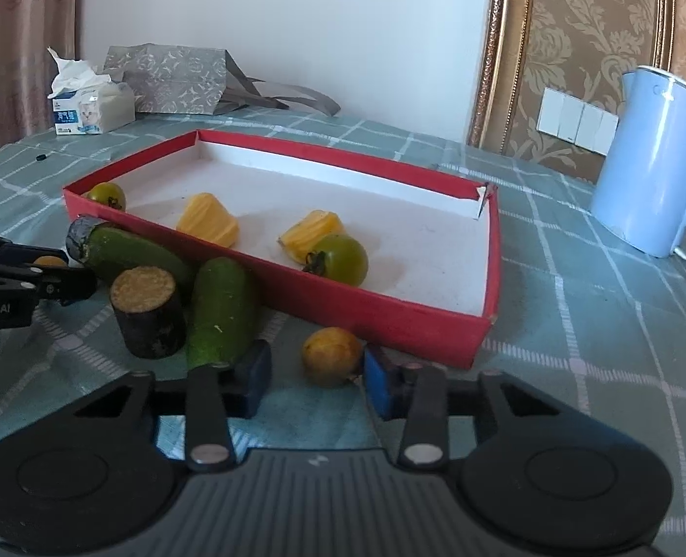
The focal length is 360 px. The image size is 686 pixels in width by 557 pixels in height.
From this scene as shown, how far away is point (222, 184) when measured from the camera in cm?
31.9

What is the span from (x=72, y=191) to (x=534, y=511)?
33.0 centimetres

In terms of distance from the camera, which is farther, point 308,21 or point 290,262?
point 308,21

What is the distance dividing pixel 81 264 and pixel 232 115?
0.44 m

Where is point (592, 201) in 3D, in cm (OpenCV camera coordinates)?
(35.7, -10.4, 42.2)

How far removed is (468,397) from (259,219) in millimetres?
224

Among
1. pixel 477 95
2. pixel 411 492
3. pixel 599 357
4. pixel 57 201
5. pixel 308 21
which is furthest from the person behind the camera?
pixel 308 21

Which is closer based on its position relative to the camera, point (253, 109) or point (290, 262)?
point (290, 262)

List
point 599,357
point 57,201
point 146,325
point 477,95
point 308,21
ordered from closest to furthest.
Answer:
point 146,325 < point 599,357 < point 57,201 < point 477,95 < point 308,21

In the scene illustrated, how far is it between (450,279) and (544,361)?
0.277 feet

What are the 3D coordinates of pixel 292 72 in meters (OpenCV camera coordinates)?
(-0.112, -0.479, 0.746)

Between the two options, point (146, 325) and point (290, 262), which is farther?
point (290, 262)

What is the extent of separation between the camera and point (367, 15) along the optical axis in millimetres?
633

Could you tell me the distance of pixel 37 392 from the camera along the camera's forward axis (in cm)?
12.2

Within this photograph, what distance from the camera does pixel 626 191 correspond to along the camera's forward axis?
1.146 ft

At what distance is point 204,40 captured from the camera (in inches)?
29.25

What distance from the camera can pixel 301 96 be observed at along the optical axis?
0.59 meters

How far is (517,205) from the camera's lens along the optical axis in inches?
15.02

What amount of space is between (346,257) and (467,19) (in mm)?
698

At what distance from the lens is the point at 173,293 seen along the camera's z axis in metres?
0.15

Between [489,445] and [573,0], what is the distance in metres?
0.77

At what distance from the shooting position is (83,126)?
445mm

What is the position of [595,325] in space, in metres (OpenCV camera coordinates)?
(0.187, 0.036, 0.220)
